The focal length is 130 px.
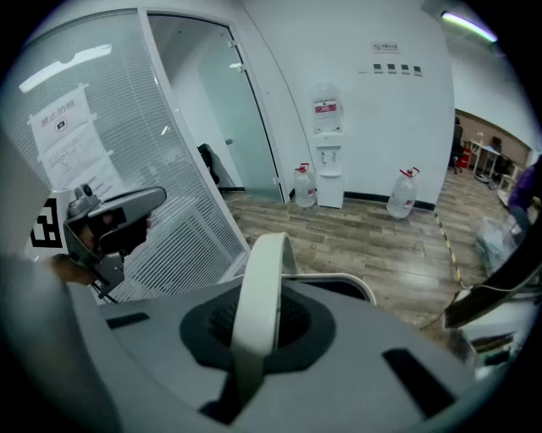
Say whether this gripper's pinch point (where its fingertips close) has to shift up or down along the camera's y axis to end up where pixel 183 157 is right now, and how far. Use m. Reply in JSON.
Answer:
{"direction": "up", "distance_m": 0.420}

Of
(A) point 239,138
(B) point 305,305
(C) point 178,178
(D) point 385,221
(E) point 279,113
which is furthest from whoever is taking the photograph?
(A) point 239,138

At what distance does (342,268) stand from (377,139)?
4.190 feet

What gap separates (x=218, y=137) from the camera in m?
2.019

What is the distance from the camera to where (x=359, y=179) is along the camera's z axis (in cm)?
128.6

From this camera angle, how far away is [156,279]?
0.650 m

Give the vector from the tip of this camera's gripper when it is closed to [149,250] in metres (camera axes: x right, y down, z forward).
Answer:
(-0.719, 0.164, 0.507)

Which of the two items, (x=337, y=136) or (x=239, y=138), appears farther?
(x=239, y=138)

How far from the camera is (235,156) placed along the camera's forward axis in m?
1.914

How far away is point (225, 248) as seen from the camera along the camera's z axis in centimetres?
108.6

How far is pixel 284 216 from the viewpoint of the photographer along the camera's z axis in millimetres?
1597

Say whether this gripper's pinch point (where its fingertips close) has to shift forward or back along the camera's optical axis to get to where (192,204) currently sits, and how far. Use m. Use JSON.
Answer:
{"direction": "forward", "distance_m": 0.694}

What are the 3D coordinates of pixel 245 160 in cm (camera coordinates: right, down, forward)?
(-32.4, -83.4, 181.2)

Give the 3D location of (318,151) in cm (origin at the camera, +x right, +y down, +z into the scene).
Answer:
(50.8, -63.8, 114.5)

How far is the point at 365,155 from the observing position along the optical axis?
42.83 inches

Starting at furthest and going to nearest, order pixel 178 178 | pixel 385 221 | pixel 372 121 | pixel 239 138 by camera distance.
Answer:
pixel 239 138 → pixel 385 221 → pixel 372 121 → pixel 178 178

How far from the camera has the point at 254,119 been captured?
1251mm

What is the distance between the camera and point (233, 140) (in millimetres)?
1712

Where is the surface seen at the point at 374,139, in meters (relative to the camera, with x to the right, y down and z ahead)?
(1.077, -0.760, 0.941)

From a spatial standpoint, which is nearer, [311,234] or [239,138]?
[311,234]

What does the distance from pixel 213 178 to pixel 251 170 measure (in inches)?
45.49

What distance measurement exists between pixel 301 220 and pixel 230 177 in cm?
183.1

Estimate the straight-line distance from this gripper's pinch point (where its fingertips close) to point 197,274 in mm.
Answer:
1057

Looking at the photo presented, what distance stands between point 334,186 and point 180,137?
4.664 ft

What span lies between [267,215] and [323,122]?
1.257m

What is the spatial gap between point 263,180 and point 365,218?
1391 millimetres
